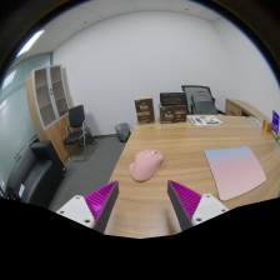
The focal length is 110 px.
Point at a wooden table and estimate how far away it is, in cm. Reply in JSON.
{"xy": [175, 140], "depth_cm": 44.2}
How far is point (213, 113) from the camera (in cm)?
106.4
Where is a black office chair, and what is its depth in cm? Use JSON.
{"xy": [198, 98], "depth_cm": 111.3}
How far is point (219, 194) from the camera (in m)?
0.192
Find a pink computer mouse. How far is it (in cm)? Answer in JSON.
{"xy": [146, 164], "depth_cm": 30.2}
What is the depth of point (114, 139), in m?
2.111
